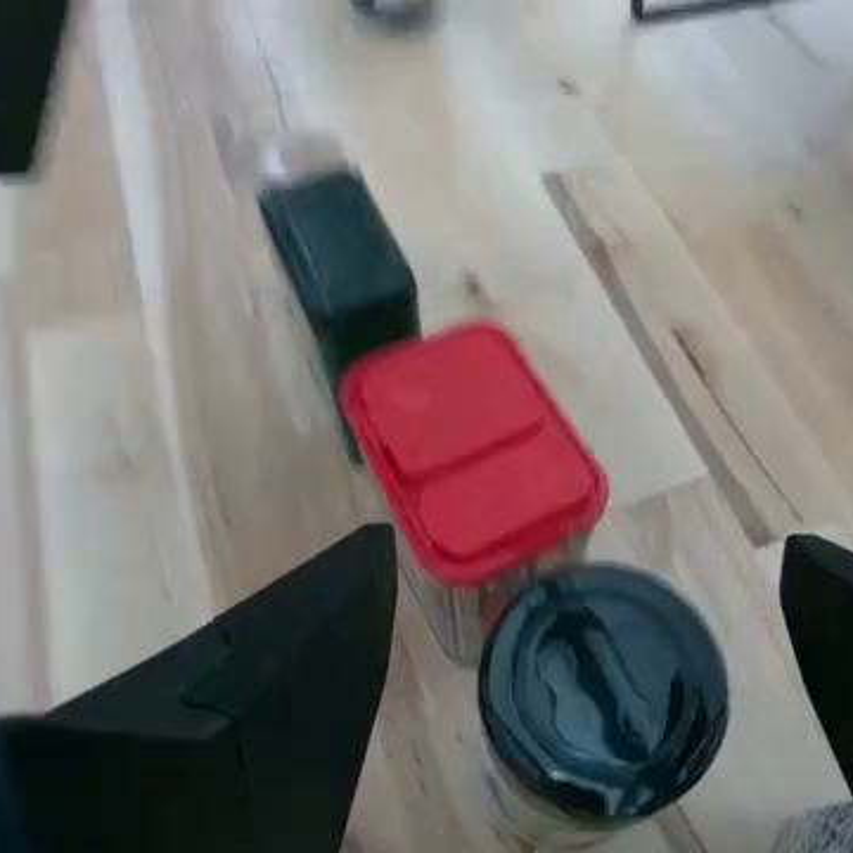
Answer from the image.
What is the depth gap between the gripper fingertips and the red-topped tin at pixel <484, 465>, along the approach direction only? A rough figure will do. 0.07 m
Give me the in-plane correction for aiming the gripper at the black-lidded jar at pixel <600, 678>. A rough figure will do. right by 0.00 m; down by 0.03 m
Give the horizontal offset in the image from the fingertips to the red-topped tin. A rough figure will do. left by 0.02 m
